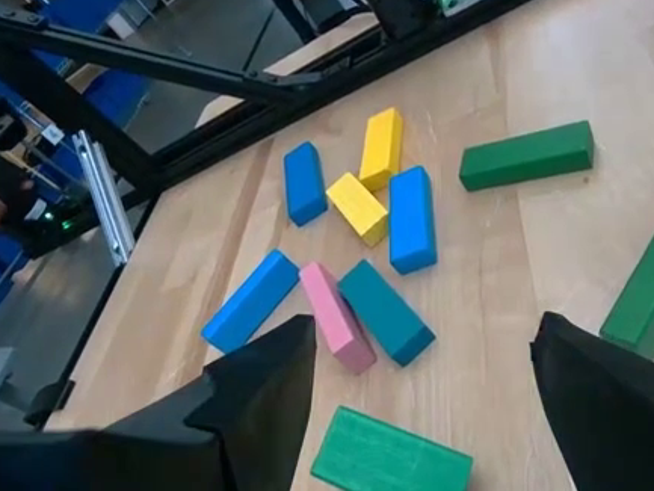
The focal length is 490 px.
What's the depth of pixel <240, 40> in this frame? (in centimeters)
Estimated at 336.0 centimeters.
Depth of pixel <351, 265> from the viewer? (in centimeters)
I'd estimate 32.6 centimeters.
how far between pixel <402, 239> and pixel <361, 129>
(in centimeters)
Just about 17.7 centimeters.
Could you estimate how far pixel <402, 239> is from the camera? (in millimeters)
Estimated at 287 millimeters.
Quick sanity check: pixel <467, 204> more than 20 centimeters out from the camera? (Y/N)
Y
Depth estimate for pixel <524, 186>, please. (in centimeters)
Estimated at 27.4 centimeters.
